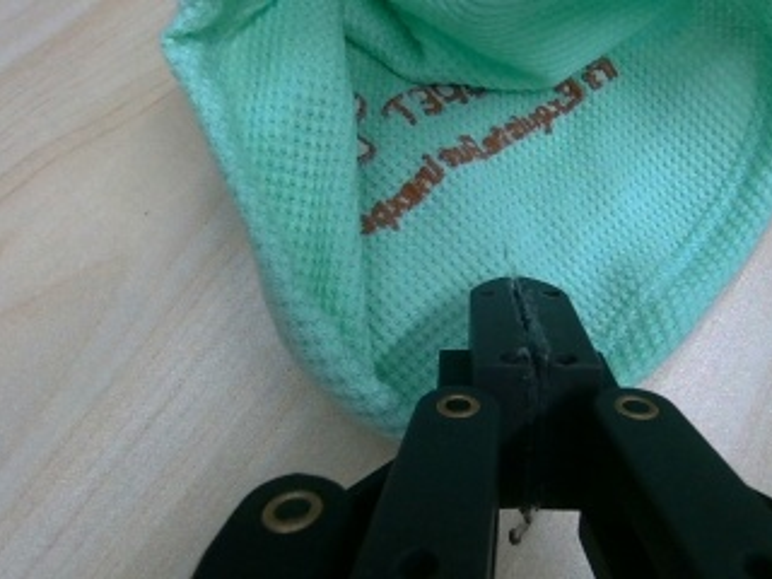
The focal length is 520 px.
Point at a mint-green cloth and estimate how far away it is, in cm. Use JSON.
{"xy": [461, 141], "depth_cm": 10.4}
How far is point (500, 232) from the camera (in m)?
0.10
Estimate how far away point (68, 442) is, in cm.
9.7
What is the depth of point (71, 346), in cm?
10.3
